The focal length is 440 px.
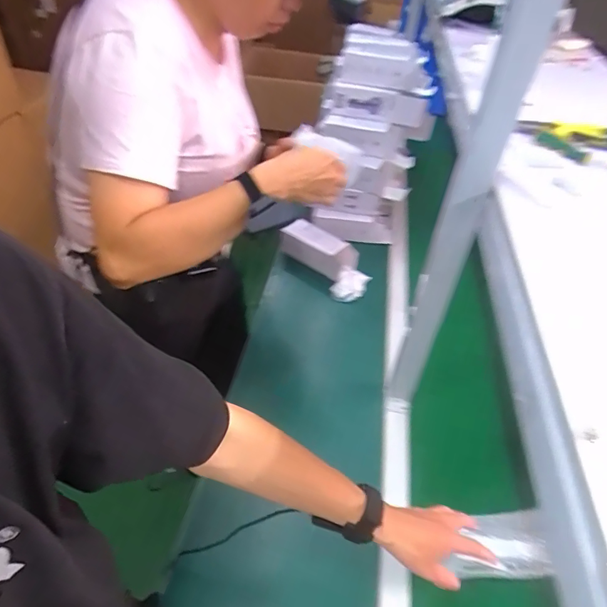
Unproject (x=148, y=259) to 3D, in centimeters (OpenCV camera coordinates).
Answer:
(-20.0, -5.7, 56.5)

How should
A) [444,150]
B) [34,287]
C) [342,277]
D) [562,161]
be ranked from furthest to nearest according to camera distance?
[444,150], [342,277], [562,161], [34,287]

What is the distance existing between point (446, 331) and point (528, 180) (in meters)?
0.367

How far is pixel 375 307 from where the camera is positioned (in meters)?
1.036

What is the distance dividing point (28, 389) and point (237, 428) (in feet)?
0.660

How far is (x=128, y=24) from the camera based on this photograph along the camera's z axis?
0.529 metres

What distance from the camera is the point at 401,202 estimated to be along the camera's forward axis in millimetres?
1181

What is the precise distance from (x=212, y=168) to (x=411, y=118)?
68.8 centimetres

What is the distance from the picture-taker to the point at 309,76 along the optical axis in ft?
6.343

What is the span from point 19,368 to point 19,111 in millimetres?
1633

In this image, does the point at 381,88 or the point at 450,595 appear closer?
the point at 450,595

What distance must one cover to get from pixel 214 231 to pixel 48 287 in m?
0.316

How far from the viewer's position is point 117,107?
516 mm

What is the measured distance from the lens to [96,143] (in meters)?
0.537

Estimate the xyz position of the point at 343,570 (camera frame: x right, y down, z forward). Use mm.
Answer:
(61, 403, 663)

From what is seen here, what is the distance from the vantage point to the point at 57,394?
280 millimetres

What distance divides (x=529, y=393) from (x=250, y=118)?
2.159 feet

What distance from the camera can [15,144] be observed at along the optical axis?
154.3 centimetres

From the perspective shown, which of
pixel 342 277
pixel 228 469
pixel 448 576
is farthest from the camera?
pixel 342 277

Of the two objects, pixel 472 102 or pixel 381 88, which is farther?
pixel 381 88

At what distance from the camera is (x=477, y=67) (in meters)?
0.995

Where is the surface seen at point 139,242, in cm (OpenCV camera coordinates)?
(-20.8, -7.8, 55.7)
